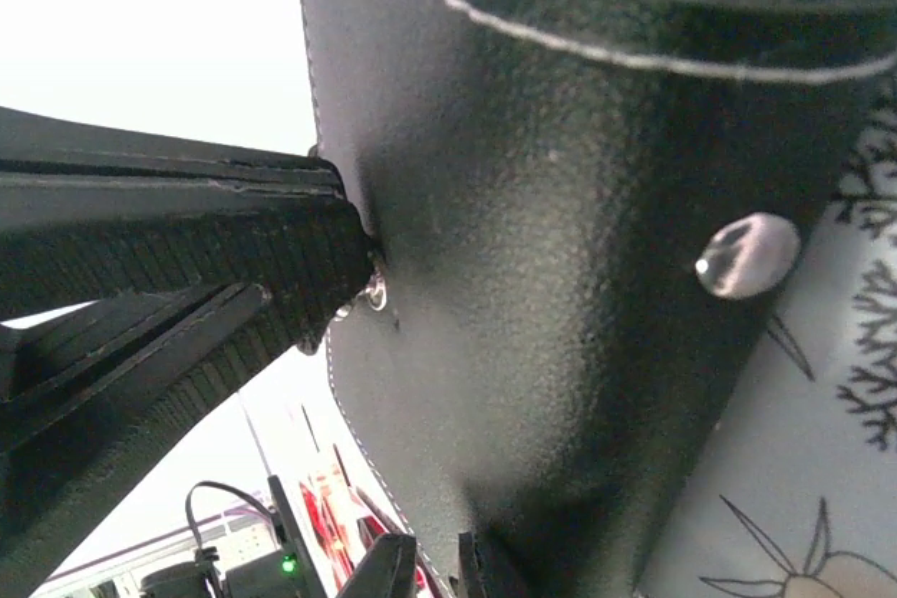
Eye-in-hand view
The camera is separated from the black cover at (556, 129) by 0.05 m.
